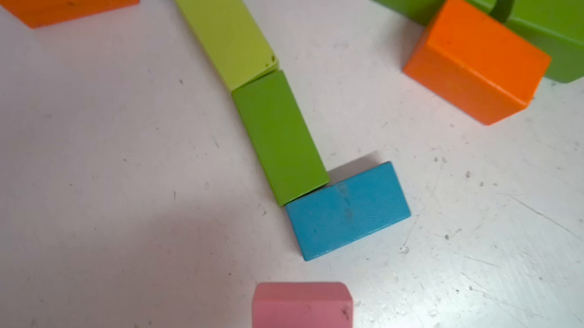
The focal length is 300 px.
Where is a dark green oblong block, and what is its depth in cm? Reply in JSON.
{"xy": [279, 138], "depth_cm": 15.1}
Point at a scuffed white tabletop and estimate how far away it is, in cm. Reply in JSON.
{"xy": [32, 217], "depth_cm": 15.5}
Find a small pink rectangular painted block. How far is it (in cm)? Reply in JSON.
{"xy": [302, 323], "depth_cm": 8.4}
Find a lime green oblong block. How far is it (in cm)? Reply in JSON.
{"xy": [224, 25], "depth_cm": 15.2}
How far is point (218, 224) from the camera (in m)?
0.16
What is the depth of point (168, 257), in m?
0.16
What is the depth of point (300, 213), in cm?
14.9
